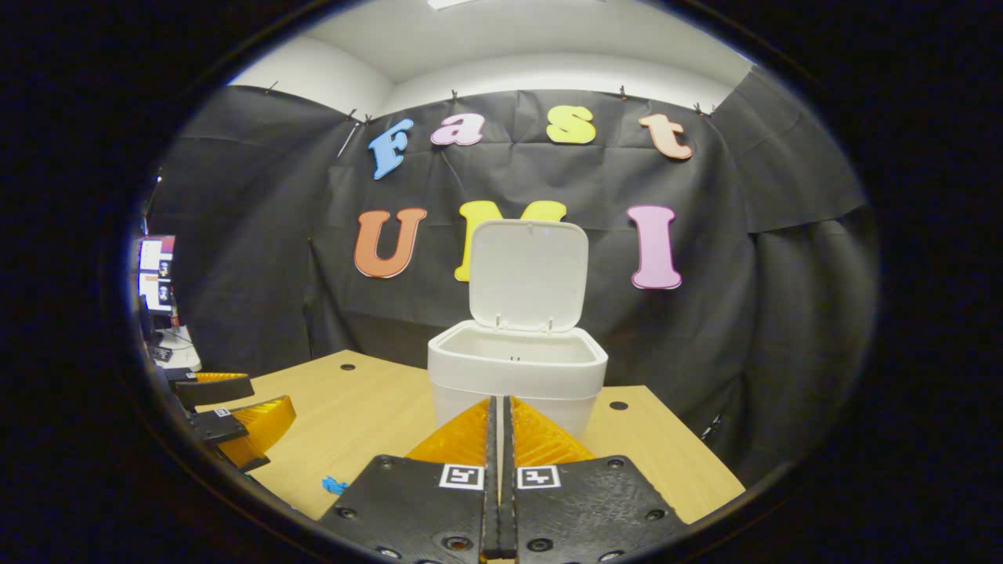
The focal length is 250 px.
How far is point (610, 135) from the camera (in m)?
0.713
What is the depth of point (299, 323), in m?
0.817
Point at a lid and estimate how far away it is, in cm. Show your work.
Pixel: (527, 253)
Endpoints: (470, 272), (585, 278)
Apparent span = √((585 − 470)² + (278 − 272)²) = 115 px
Physical span ≈ 19.2 cm
Depth = focal length × physical span / apparent span = 250 × 19.2 / 115 = 41.7 cm
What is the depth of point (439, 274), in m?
0.822
